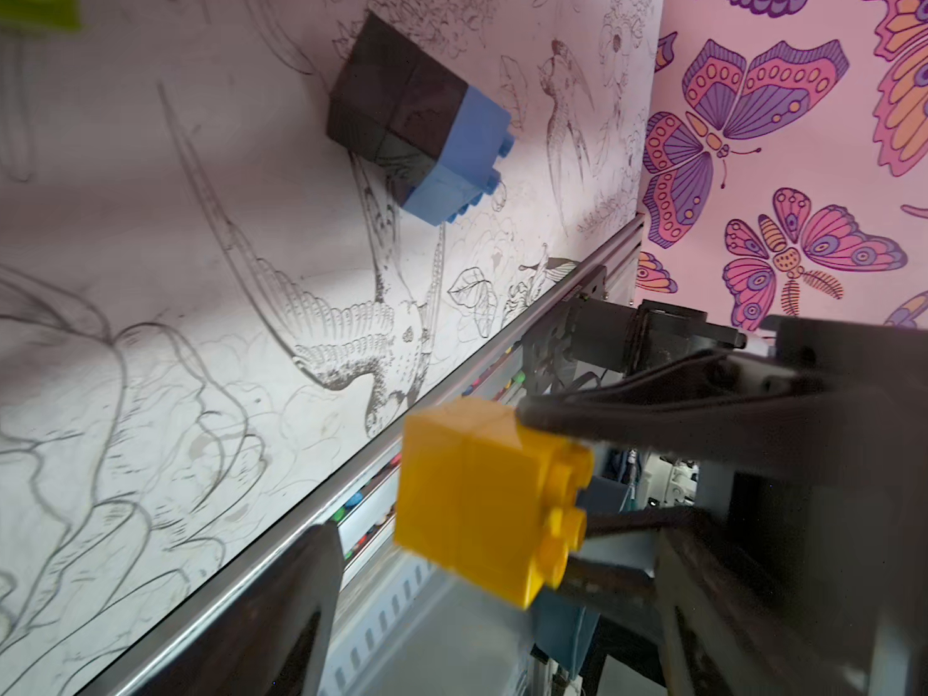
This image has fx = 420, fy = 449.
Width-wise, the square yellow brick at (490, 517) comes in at 5cm.
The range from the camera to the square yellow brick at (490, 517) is 10cm.
